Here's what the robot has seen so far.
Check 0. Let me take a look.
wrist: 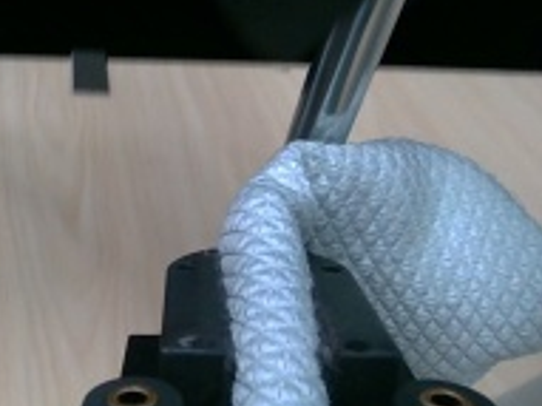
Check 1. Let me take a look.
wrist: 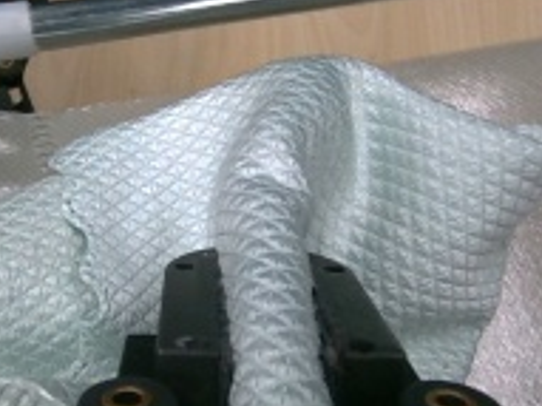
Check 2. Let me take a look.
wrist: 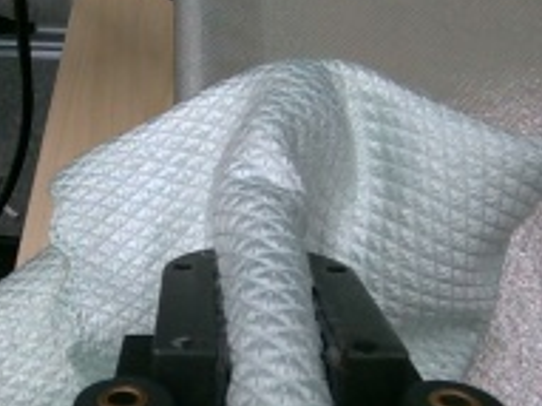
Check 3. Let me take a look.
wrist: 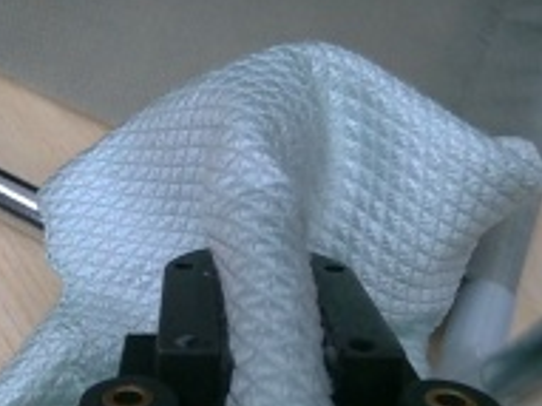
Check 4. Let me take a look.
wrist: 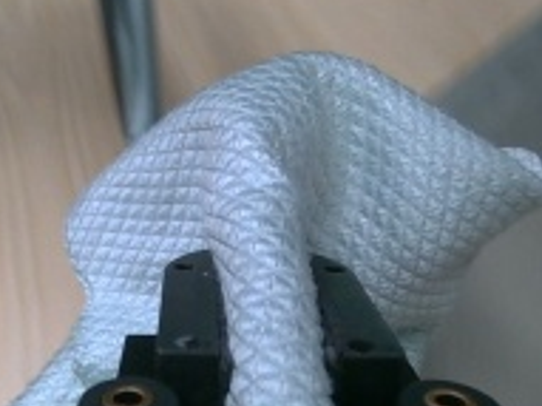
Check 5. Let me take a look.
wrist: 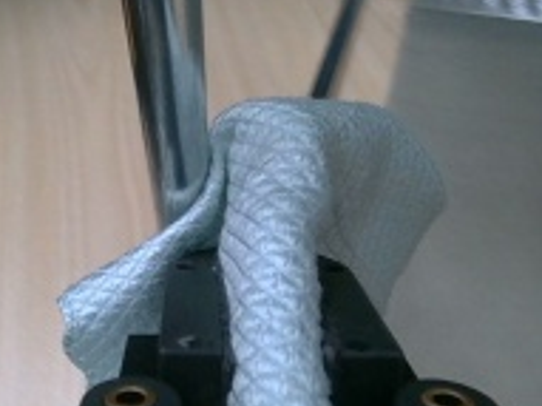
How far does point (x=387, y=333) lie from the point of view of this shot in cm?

8.2

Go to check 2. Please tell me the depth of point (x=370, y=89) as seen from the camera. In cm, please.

17.8

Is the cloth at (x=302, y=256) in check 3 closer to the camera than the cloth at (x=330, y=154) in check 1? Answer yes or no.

Yes.

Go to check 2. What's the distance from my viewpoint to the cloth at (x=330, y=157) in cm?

16.3

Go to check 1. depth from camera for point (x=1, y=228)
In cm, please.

11.5

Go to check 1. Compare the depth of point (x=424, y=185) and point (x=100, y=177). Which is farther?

point (x=424, y=185)

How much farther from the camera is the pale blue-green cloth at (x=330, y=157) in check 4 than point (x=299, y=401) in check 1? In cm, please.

5.1

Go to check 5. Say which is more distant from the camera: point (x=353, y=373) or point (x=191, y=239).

point (x=191, y=239)

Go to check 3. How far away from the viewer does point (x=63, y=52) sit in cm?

15.7

